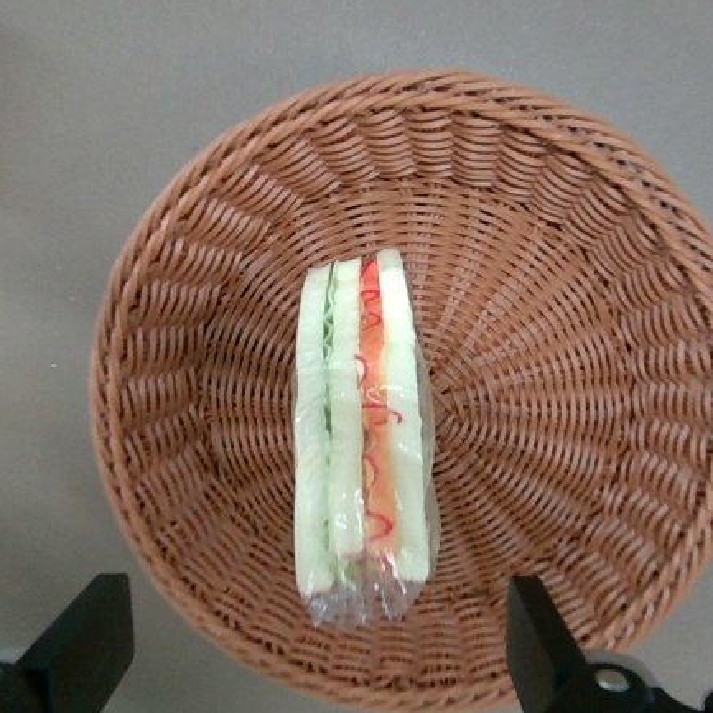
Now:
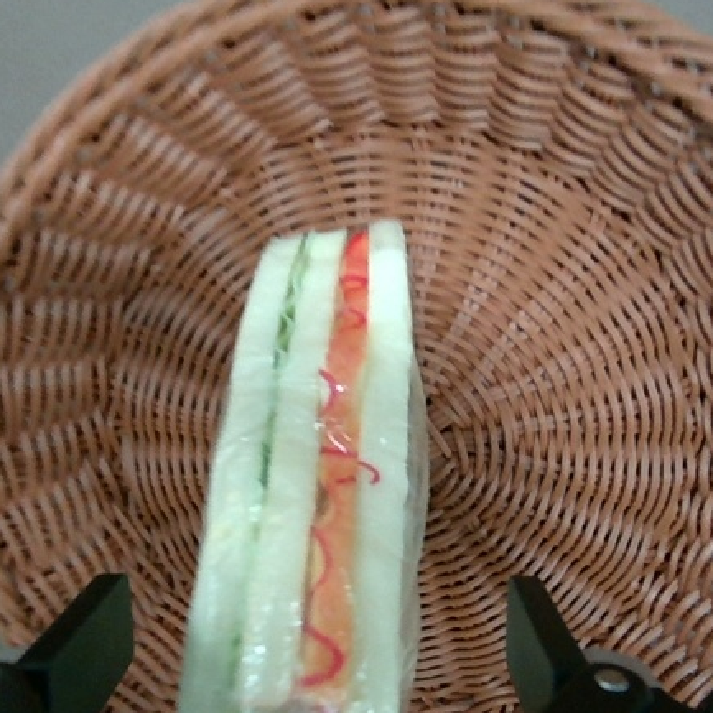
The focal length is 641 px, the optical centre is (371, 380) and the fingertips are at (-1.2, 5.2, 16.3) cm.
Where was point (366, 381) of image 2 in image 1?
[386, 358]
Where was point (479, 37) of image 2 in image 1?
[438, 122]
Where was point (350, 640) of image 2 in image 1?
[395, 514]
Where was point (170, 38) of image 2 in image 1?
[233, 148]
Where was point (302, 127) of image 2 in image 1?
[321, 188]
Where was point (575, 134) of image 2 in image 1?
[512, 175]
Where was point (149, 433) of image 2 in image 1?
[230, 419]
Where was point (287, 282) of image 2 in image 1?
[324, 299]
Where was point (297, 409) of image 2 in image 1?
[344, 381]
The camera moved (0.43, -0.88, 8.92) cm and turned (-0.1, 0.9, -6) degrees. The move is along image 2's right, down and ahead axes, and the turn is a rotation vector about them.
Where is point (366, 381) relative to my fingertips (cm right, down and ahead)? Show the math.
Same point in image 1: (386, 358)
Lens distortion: small
Without the rotation = (386, 358) rotated by (0.1, -0.9, 6) degrees = (378, 358)
Shift in y = 358 - 381 = -23 px
Pixels from centre = 358 - 380 = -22 px
Depth = (focal length * move down - pixels from centre * move ahead) / shift = (641 * (-0.88) - (-22) * 8.92) / (-23) = (-564.08 - (-196.24)) / (-23) = -367.84 / (-23) = 16.0 cm
Right of the camera = (x - centre x) * depth / focal length = (366 - 371) * 16.0 / 641 = -0.1 cm
Down from the camera = (y - centre y) * depth / focal length = (381 - 380) * 16.0 / 641 = 0.0 cm
From the fingertips = (right, down, depth) - fingertips = (-0.1, 0.0, 16.0) - (-1.2, 5.2, 16.3) = (1.1, -5.2, -0.3) cm
Between the fingers? no
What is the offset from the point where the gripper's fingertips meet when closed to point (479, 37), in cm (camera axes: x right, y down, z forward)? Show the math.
Same point in image 1: (438, 122)
Lens distortion: small
Without the rotation = (438, 122) rotated by (0.1, -0.9, 6) degrees = (455, 129)
Shift in y = 129 - 37 = 92 px
Pixels from centre = 129 - 380 = -251 px
Depth = (focal length * move down - pixels from centre * move ahead) / shift = (641 * (-0.88) - (-251) * 8.92) / 92 = (-564.08 - (-2238.92)) / 92 = 1674.84 / 92 = 18.2 cm
Right of the camera = (x - centre x) * depth / focal length = (479 - 371) * 18.2 / 641 = 3.1 cm
Down from the camera = (y - centre y) * depth / focal length = (37 - 380) * 18.2 / 641 = -9.7 cm
From the fingertips = (right, down, depth) - fingertips = (3.1, -9.7, 18.2) - (-1.2, 5.2, 16.3) = (4.3, -14.9, 1.9) cm
Between the fingers? no
